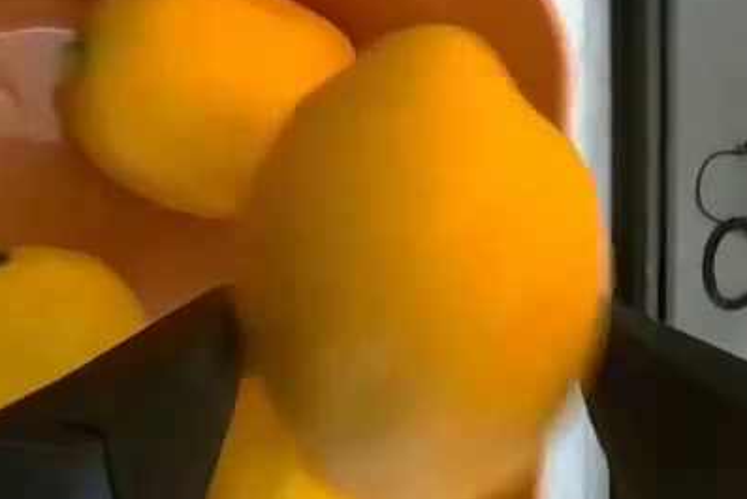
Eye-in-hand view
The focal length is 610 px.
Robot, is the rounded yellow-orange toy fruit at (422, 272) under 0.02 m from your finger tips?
no
